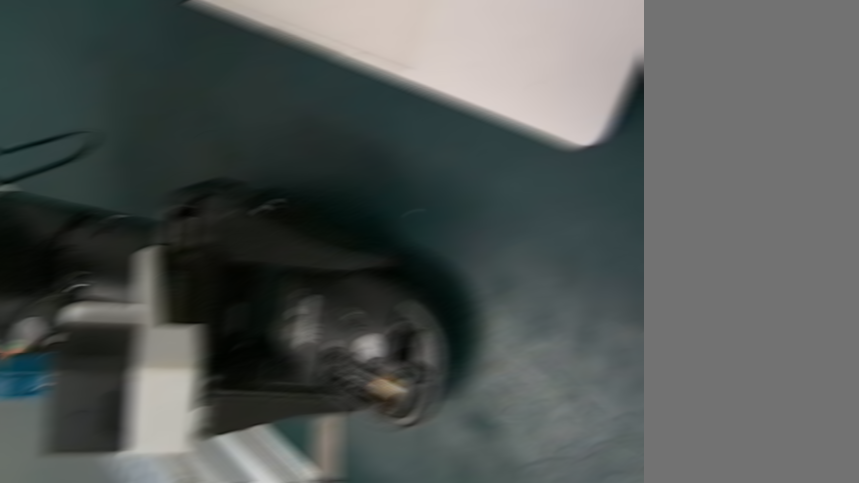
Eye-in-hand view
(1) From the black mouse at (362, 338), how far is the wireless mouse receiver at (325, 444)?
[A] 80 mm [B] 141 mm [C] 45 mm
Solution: B
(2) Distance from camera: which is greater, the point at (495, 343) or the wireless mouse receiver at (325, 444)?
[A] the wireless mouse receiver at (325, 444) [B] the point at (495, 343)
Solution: B
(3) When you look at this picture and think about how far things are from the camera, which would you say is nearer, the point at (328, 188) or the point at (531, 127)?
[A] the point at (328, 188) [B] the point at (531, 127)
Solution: B
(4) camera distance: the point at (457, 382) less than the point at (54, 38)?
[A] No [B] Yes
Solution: B
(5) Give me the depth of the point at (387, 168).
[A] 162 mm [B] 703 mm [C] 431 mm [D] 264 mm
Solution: D
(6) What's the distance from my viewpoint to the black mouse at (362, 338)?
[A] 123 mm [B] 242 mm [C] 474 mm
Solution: B
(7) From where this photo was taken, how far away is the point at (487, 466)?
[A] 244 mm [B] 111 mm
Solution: A
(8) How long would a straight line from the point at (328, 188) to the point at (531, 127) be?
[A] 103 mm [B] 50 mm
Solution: A
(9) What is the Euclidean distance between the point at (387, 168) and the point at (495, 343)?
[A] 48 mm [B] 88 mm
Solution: B
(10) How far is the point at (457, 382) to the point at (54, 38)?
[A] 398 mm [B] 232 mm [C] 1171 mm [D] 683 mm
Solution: A
